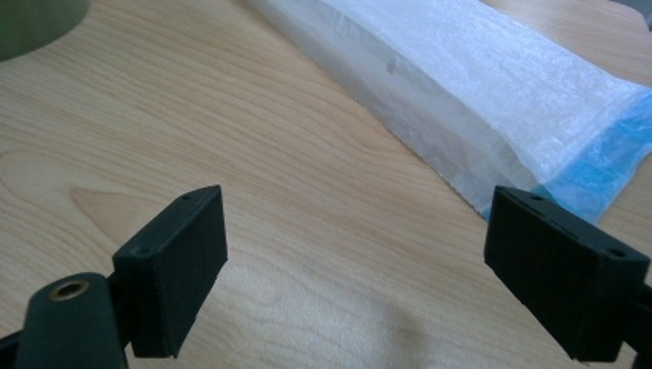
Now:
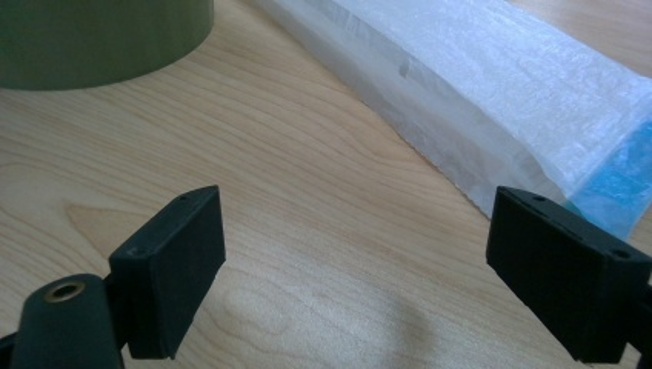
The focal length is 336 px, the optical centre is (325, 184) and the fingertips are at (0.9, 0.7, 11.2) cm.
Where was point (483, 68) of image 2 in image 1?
[468, 68]
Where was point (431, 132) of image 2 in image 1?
[417, 126]
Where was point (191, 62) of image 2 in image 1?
[190, 60]
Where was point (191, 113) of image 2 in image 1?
[189, 106]
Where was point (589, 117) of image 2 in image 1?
[567, 114]
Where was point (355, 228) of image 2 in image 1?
[344, 212]
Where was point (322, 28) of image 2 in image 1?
[314, 29]
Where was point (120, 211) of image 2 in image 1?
[123, 194]
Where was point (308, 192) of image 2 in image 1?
[300, 180]
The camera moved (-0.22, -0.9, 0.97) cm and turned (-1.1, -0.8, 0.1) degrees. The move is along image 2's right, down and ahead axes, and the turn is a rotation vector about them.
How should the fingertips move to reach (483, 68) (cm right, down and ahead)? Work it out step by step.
Same point in image 1: (468, 68)
Lens distortion: small
Corrected for the turn = (468, 68) rotated by (1.1, 0.8, -0.1) degrees = (474, 60)
Disparity in x = 474 - 483 = -9 px, too small to triangulate
Depth by eye: about 23.8 cm
Right of the camera = (x - centre x) * depth / focal length = (483 - 325) * 23.8 / 336 = 11.2 cm
Down from the camera = (y - centre y) * depth / focal length = (68 - 184) * 23.8 / 336 = -8.2 cm
Offset = (right, down, depth) - fingertips = (11.2, -8.2, 23.8) - (0.9, 0.7, 11.2) = (10.3, -8.9, 12.6) cm
Between the fingers? no
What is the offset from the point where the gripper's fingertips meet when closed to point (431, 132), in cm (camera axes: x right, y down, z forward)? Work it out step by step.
Same point in image 1: (417, 126)
Lens distortion: small
Corrected for the turn = (417, 126) rotated by (1.1, 0.8, -0.1) degrees = (422, 119)
Disparity in y = 119 - 132 = -13 px
Pixels from centre = 119 - 184 = -65 px
Depth = (focal length * move down - pixels from centre * move ahead) / disparity = (336 * (-0.9) - (-65) * 0.97) / (-13) = (-302.4 - (-63.05)) / (-13) = -239.35 / (-13) = 18.4 cm
Right of the camera = (x - centre x) * depth / focal length = (431 - 325) * 18.4 / 336 = 5.8 cm
Down from the camera = (y - centre y) * depth / focal length = (132 - 184) * 18.4 / 336 = -2.8 cm
Offset = (right, down, depth) - fingertips = (5.8, -2.8, 18.4) - (0.9, 0.7, 11.2) = (4.9, -3.5, 7.2) cm
Between the fingers? no
